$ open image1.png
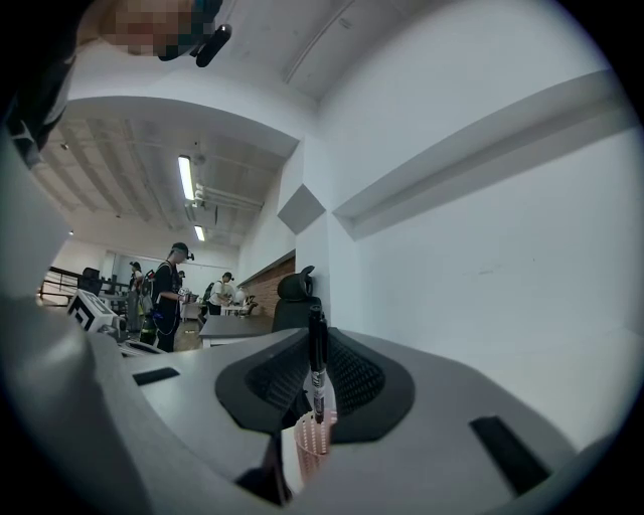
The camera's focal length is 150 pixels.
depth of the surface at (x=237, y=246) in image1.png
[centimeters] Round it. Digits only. 553
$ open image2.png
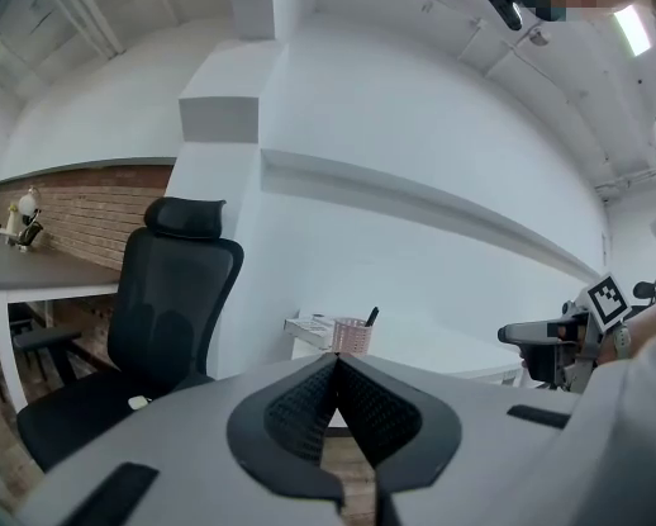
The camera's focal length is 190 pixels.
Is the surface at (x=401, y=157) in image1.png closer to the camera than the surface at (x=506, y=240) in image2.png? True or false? True
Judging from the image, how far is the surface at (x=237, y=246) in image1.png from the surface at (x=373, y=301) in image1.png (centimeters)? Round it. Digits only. 602
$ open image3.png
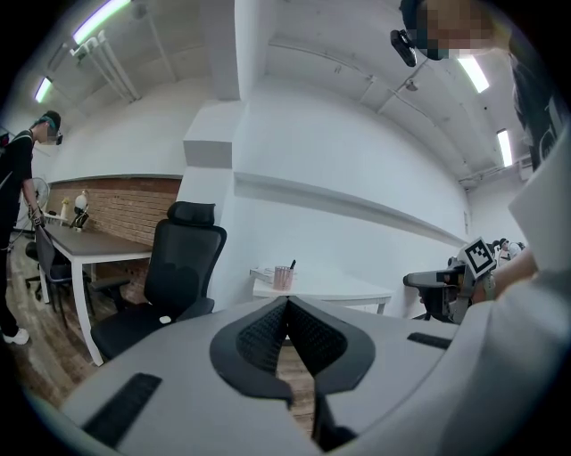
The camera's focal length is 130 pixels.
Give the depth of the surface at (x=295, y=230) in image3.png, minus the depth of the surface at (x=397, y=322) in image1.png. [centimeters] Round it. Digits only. 58
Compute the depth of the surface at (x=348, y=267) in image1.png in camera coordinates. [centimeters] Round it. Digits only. 81
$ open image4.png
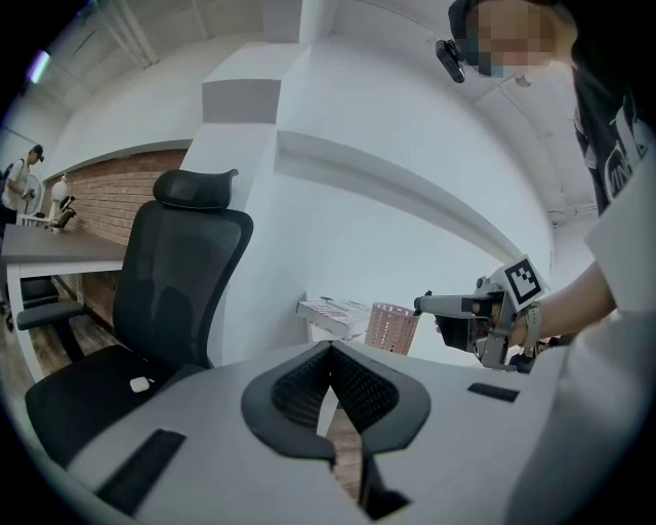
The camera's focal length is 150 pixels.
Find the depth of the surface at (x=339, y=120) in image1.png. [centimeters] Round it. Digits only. 93
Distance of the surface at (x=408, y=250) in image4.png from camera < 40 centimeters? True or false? False
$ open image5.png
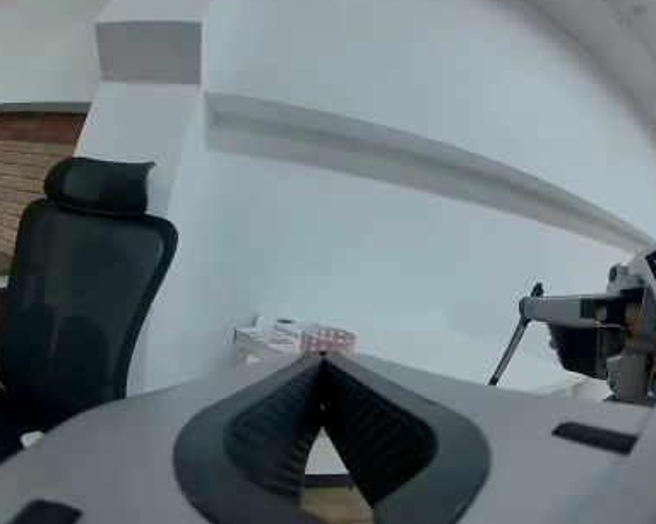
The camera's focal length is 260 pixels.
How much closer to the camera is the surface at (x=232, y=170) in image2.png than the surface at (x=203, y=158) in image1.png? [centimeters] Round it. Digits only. 100
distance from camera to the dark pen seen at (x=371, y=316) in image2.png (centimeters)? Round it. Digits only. 39
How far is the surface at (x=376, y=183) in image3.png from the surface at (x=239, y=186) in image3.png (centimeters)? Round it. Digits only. 137
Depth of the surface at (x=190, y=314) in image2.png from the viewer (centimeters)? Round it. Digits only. 54
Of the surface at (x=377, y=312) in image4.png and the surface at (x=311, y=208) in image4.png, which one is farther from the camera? surface at (x=311, y=208) in image4.png
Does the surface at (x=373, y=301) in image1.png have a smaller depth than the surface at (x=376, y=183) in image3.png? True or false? True
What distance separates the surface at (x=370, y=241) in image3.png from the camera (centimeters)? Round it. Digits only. 131
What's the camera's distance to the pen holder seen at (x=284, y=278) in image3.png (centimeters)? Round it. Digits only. 55
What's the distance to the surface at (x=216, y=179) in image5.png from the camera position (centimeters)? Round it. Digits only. 87
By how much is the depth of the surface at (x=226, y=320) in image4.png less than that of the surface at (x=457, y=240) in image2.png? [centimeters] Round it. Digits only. 54
